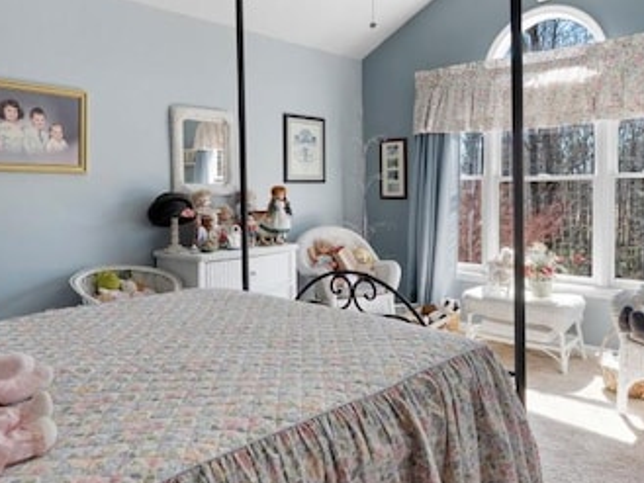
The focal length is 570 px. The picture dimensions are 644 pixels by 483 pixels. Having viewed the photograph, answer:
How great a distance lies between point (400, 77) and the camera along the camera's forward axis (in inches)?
200

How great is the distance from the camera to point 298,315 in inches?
82.5

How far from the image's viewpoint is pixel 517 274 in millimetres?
1912

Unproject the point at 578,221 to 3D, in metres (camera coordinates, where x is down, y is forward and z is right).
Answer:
(-0.16, 4.29, 1.93)

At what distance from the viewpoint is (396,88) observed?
5116mm

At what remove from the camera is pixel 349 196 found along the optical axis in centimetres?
536

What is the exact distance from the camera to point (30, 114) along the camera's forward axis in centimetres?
320

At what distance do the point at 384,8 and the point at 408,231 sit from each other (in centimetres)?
192

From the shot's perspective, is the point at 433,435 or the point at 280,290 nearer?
the point at 433,435

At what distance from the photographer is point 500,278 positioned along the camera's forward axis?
161 inches

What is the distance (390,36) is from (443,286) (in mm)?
2304

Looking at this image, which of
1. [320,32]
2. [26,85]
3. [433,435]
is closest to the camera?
[433,435]

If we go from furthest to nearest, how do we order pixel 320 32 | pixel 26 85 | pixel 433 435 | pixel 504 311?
pixel 320 32
pixel 504 311
pixel 26 85
pixel 433 435

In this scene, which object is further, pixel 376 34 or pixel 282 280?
pixel 376 34

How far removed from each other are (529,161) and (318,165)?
5.74 ft

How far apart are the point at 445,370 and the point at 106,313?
125cm

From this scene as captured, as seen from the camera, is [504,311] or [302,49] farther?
[302,49]

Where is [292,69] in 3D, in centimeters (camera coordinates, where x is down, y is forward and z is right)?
(-146, 468, -24)

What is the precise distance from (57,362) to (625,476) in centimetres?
229

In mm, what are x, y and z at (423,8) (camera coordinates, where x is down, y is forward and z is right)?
(-2043, 4826, 892)

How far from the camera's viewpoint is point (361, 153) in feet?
17.6

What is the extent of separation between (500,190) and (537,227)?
0.43 m

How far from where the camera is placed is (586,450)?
8.94 ft
